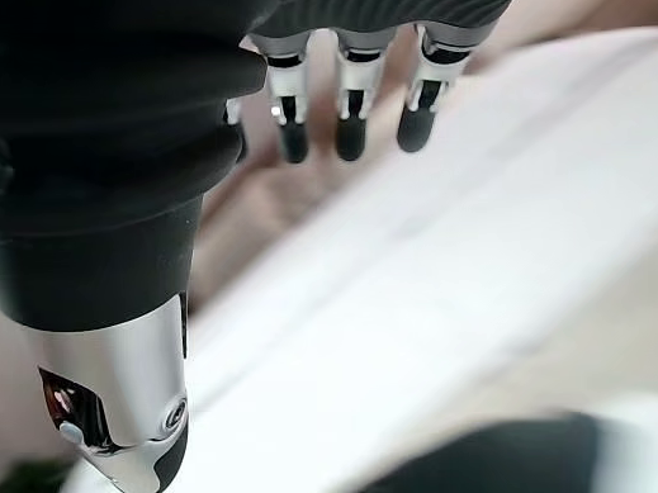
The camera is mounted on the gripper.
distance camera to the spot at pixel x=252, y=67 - 6.1 cm
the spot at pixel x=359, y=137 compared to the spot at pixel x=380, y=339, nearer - the spot at pixel x=359, y=137
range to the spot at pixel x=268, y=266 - 80.7 cm
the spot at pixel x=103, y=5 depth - 4.2 cm
